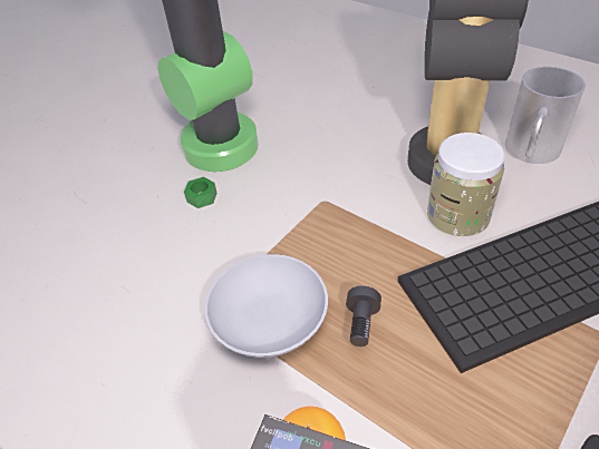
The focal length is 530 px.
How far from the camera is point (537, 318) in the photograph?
561mm

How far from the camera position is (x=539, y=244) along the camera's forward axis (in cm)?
62.8

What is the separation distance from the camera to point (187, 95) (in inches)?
27.51

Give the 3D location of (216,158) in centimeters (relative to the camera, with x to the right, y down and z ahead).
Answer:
(-11.8, -9.4, 76.7)

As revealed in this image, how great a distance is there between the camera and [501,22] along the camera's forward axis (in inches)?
23.19

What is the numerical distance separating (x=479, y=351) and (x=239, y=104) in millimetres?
577

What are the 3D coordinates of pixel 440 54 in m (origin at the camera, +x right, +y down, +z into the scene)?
(0.159, -0.193, 0.605)

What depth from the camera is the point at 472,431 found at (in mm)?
497

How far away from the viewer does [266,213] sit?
72.2cm

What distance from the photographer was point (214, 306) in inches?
23.12

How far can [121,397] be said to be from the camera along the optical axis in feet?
1.796

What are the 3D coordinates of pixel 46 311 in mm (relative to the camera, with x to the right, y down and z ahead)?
(-299, 103, 631)

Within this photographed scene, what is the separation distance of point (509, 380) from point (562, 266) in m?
0.158

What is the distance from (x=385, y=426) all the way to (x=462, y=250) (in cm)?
24.9

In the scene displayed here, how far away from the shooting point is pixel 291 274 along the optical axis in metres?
0.618

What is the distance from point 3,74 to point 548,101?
0.969 metres
